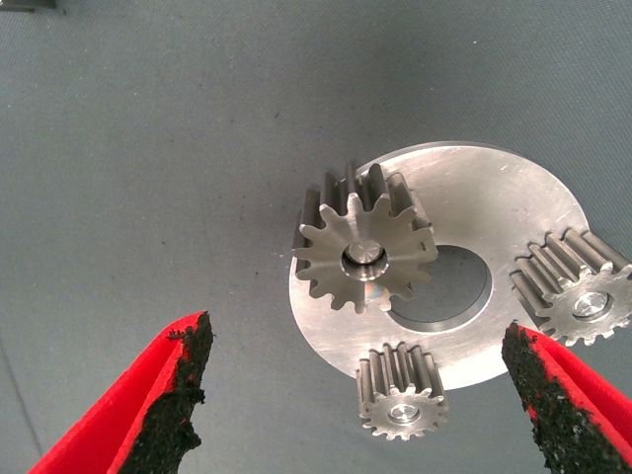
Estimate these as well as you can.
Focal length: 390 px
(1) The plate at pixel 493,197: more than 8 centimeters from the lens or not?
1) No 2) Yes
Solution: 2) Yes
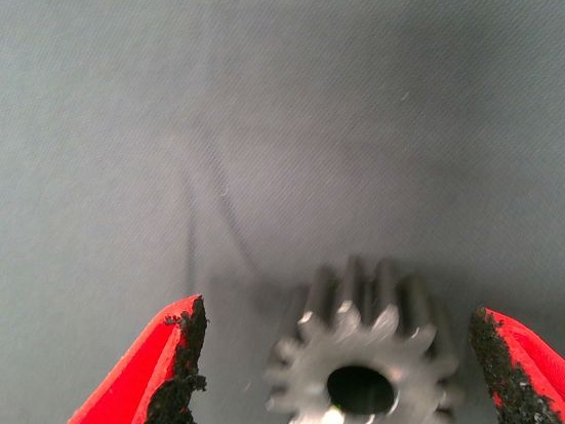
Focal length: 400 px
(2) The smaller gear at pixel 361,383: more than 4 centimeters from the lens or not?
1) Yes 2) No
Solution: 1) Yes
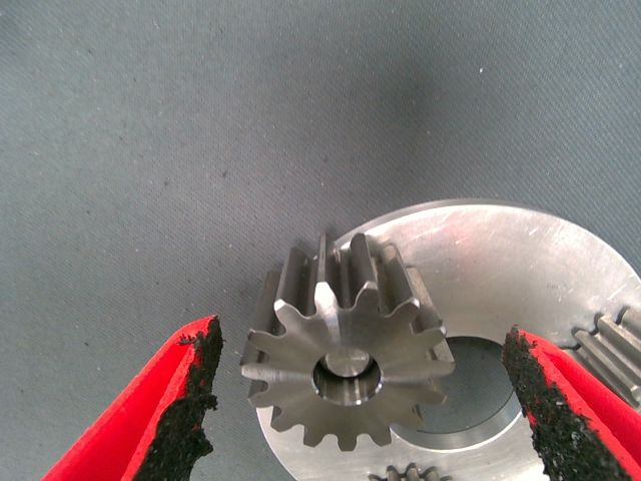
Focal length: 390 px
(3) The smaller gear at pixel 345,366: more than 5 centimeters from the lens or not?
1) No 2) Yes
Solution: 2) Yes
